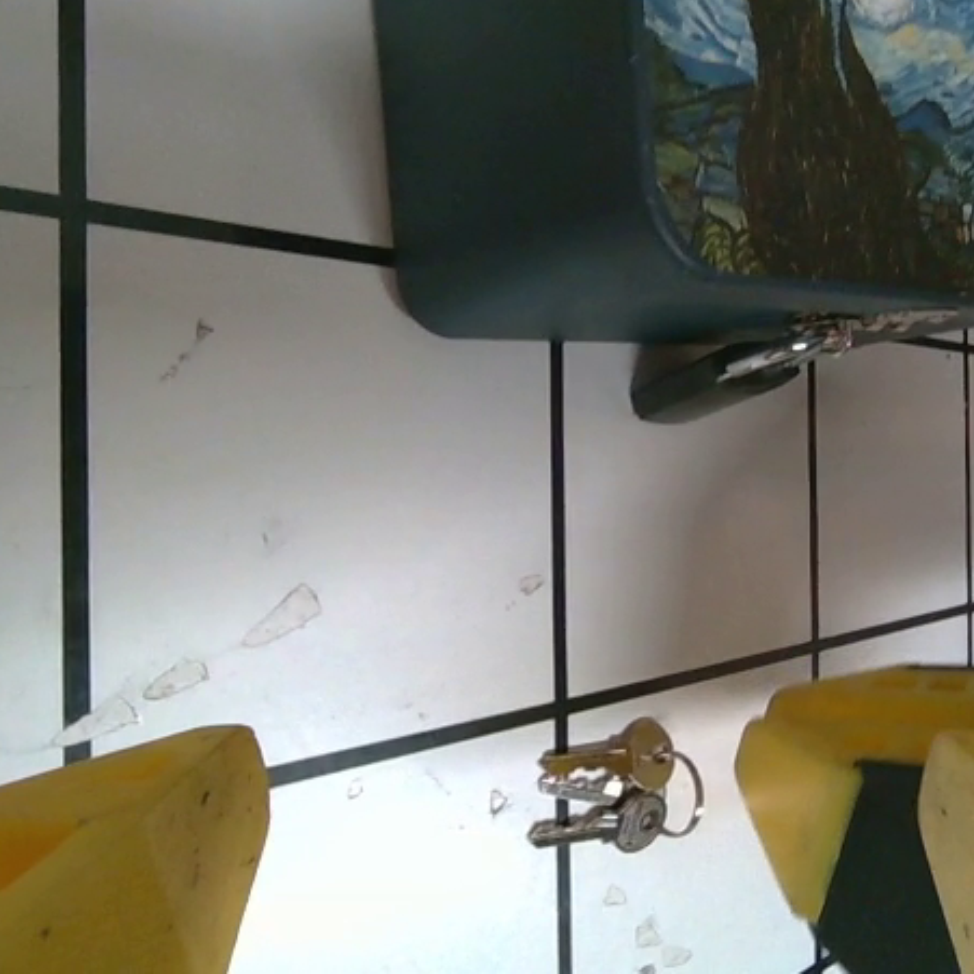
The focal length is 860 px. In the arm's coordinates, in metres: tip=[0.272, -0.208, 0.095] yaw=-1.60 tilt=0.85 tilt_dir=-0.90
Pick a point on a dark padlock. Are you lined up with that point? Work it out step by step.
Dark padlock: at (711, 379)
Going straight down, the gripper lands at: (287, 659)
Gap right in the picture ~ 0.085 m
Gap up in the picture ~ 0.058 m
Picture right, in the arm's axes = (cos(yaw), sin(yaw)) = (cos(-1.60), sin(-1.60)) = (-0.029, -1.000)
Picture up, in the arm's axes = (-sin(yaw), cos(yaw)) = (1.000, -0.029)
Move = gap right * picture right + gap up * picture up = 0.085 * (-0.029, -1.000) + 0.058 * (1.000, -0.029) = (0.056, -0.087) m
New position = tip + move = (0.272, -0.208) + (0.056, -0.087) = (0.328, -0.295) m
Distance to move = sqrt(0.056**2 + (-0.087)**2) = 0.103 m
Lined up (within 0.02 m)? 0.103 >= 0.02, so no
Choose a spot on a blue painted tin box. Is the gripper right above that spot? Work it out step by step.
Blue painted tin box: at (543, 176)
Going straight down, the gripper lands at: (287, 659)
Gap right in the picture ~ 0.015 m
Gap up in the picture ~ 0.078 m
Picture right, in the arm's axes = (cos(yaw), sin(yaw)) = (cos(-1.60), sin(-1.60)) = (-0.029, -1.000)
Picture up, in the arm's axes = (-sin(yaw), cos(yaw)) = (1.000, -0.029)
Move = gap right * picture right + gap up * picture up = 0.015 * (-0.029, -1.000) + 0.078 * (1.000, -0.029) = (0.078, -0.017) m
New position = tip + move = (0.272, -0.208) + (0.078, -0.017) = (0.350, -0.225) m
Distance to move = sqrt(0.078**2 + (-0.017)**2) = 0.080 m
Lined up (within 0.02 m)? 0.080 >= 0.02, so no
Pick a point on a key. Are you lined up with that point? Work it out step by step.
Key: at (618, 785)
Going straight down, the gripper lands at: (287, 659)
Gap right in the picture ~ 0.083 m
Gap up in the picture ~ -0.040 m
Picture right, in the arm's axes = (cos(yaw), sin(yaw)) = (cos(-1.60), sin(-1.60)) = (-0.029, -1.000)
Picture up, in the arm's axes = (-sin(yaw), cos(yaw)) = (1.000, -0.029)
Move = gap right * picture right + gap up * picture up = 0.083 * (-0.029, -1.000) + (-0.040) * (1.000, -0.029) = (-0.042, -0.082) m
New position = tip + move = (0.272, -0.208) + (-0.042, -0.082) = (0.230, -0.290) m
Distance to move = sqrt((-0.042)**2 + (-0.082)**2) = 0.092 m
Lined up (within 0.02 m)? 0.092 >= 0.02, so no
